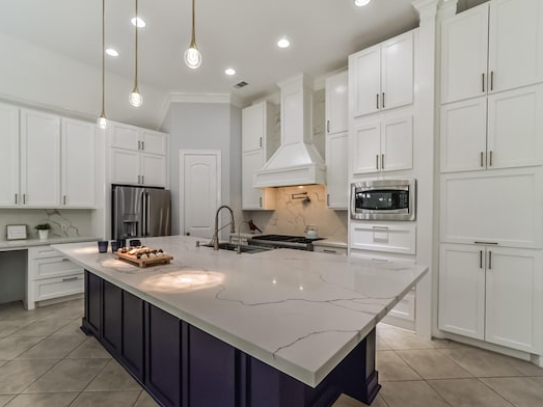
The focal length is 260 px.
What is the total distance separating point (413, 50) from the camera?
2.55 metres

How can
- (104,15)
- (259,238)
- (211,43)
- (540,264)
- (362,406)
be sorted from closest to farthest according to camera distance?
1. (362,406)
2. (540,264)
3. (104,15)
4. (211,43)
5. (259,238)

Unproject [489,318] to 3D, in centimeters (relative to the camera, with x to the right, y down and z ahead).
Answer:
(182, 96, 223)

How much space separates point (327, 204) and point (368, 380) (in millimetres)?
2165

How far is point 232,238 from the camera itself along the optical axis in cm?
404

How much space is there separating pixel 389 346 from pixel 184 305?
216cm

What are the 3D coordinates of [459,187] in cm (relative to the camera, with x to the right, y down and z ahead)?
(167, -14, 237)

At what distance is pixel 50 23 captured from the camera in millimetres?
2519

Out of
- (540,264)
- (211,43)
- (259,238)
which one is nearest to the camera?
(540,264)

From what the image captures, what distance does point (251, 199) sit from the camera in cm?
431

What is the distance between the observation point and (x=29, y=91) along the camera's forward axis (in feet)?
10.4

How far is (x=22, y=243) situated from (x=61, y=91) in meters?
2.02

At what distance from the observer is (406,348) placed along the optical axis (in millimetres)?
2317

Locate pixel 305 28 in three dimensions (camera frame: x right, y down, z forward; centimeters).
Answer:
(35, -183, 274)

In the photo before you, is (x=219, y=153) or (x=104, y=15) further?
(x=219, y=153)

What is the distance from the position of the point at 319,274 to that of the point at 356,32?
8.81 feet

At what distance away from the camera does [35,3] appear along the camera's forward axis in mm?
2273

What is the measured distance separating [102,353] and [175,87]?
354cm

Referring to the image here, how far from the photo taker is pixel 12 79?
300cm

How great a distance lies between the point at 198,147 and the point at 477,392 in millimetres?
4151

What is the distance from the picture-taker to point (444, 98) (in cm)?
244

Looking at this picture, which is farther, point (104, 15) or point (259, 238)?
point (259, 238)

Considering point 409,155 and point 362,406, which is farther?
point 409,155
